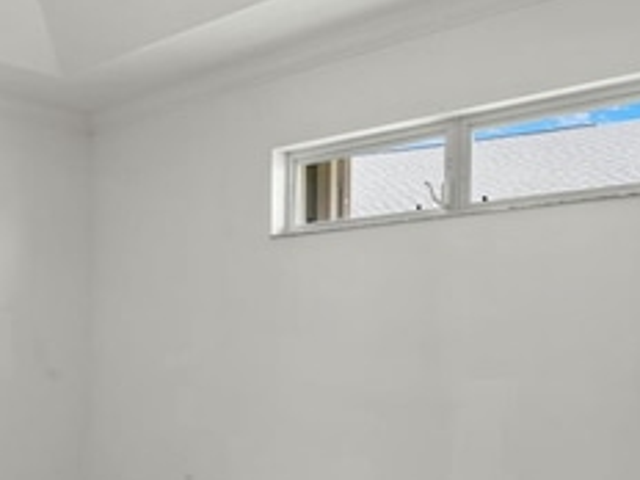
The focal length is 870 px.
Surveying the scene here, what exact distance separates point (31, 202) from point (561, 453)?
3.53m

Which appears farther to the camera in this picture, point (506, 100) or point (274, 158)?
point (274, 158)

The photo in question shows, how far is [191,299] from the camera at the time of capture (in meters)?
5.05

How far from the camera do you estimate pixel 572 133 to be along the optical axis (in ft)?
12.5

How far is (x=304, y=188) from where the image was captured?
477 centimetres

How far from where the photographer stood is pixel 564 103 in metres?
3.84

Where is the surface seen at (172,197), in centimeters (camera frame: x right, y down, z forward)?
(-90, -24, 525)

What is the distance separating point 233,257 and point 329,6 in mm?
1464

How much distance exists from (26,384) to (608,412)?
11.3 feet

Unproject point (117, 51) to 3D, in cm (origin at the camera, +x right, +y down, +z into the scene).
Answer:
(-107, -97, 464)

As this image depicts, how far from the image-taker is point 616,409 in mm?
3442

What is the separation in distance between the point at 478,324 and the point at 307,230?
1.11m

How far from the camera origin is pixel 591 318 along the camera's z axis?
3549 mm

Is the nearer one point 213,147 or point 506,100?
point 506,100

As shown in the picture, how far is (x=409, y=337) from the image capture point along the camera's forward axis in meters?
4.07

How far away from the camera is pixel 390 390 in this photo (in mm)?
4098

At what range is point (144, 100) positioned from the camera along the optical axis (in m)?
5.41

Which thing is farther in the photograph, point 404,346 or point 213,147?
point 213,147

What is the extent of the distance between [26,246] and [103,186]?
2.16 feet

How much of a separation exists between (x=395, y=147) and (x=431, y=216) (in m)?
0.48

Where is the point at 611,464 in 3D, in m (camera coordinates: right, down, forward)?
(1.11, 0.88, 3.42)
